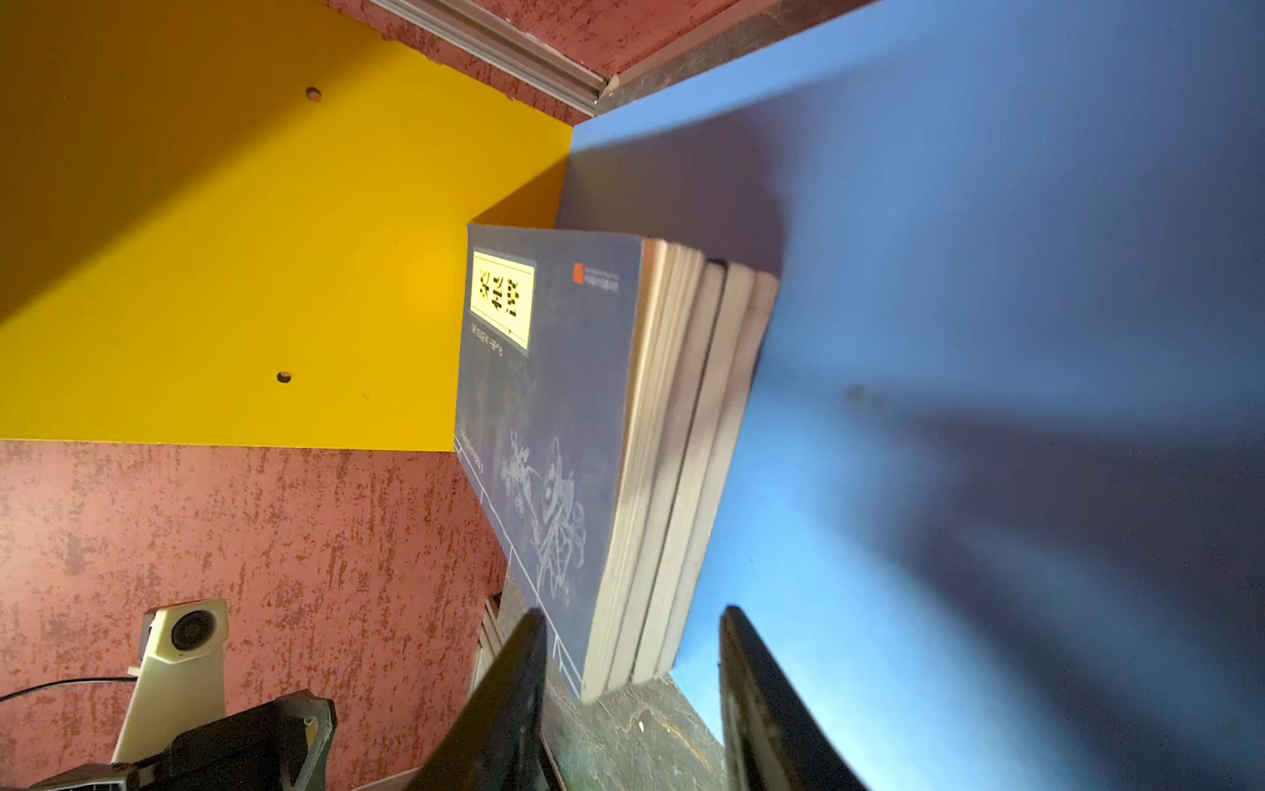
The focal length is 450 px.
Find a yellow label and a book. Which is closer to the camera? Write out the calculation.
Yellow label: pixel (503, 287), depth ≈ 20.4 cm
Book: pixel (608, 327), depth ≈ 12.2 cm
Comparison: 12.2 < 20.4
Closer to the camera: book
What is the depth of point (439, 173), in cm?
24.5
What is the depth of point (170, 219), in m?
0.195
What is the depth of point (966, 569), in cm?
9.0
